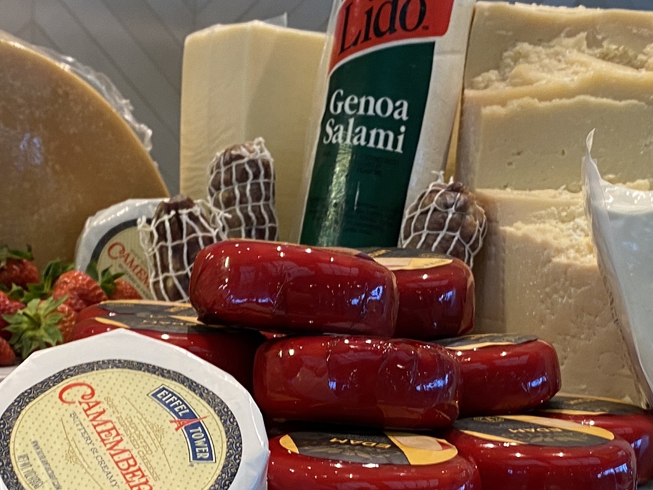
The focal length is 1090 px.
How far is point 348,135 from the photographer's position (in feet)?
4.03

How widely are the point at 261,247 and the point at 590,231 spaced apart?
45cm

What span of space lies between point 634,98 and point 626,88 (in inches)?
0.6

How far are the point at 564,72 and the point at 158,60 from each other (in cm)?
203

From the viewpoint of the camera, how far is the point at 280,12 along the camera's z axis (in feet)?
11.1

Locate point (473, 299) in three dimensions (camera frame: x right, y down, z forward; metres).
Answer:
(0.14, 0.05, 1.05)

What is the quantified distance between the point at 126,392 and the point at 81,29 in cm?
241

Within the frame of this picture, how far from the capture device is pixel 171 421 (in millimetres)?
683

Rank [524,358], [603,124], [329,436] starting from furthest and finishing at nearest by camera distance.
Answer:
[603,124] → [524,358] → [329,436]

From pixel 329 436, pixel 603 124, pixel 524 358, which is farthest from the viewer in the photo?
pixel 603 124

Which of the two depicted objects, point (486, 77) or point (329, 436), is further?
point (486, 77)

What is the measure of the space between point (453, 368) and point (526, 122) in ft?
1.58

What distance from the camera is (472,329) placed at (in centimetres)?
111

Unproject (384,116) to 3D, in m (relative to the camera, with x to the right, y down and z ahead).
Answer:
(0.06, -0.14, 1.21)

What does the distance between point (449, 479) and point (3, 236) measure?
0.80 m

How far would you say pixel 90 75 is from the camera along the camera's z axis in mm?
1682

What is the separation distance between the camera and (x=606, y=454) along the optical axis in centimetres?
76

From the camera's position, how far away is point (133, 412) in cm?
69

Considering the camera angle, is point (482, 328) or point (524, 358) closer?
point (524, 358)

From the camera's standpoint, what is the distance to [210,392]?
711 millimetres

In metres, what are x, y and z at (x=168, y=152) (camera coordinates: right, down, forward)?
(-0.44, -0.25, 3.14)

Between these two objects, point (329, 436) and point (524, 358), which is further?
point (524, 358)

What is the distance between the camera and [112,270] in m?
1.30
